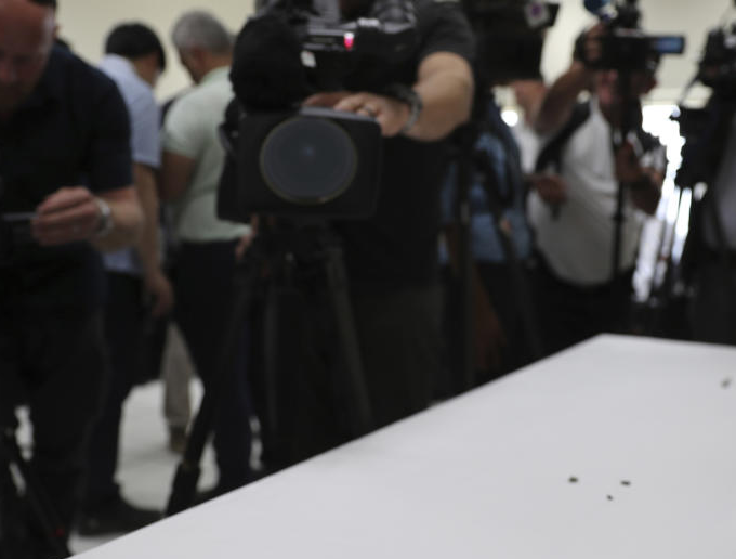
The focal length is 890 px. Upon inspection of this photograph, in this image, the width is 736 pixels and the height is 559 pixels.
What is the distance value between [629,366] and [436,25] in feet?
1.96

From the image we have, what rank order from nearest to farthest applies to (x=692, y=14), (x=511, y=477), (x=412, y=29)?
(x=511, y=477) → (x=412, y=29) → (x=692, y=14)

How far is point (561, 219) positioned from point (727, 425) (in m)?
1.78

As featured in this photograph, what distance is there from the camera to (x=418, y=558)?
2.01ft

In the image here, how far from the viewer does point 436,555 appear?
0.62 m

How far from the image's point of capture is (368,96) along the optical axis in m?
1.03

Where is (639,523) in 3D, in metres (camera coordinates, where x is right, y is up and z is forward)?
(0.21, -0.19, 0.69)

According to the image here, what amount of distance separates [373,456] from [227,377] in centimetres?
27

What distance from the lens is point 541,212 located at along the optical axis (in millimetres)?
2778

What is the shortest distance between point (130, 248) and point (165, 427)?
4.24 ft

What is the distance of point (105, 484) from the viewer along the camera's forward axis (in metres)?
2.29

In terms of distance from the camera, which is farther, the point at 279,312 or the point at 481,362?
the point at 481,362

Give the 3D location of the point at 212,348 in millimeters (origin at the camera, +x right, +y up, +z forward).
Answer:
(-390, -173, 2228)

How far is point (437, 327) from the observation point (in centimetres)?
151

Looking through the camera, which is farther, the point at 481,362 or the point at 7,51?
the point at 481,362

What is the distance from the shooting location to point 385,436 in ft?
2.98

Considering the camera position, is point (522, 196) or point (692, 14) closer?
point (522, 196)

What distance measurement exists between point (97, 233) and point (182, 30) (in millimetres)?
1115

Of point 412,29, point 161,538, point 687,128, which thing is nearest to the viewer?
point 161,538

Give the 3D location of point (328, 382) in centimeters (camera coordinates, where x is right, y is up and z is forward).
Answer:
(-6, -16, 135)

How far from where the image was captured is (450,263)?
2270mm

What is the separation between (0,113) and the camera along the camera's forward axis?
145 centimetres

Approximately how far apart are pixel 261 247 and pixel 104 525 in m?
1.44
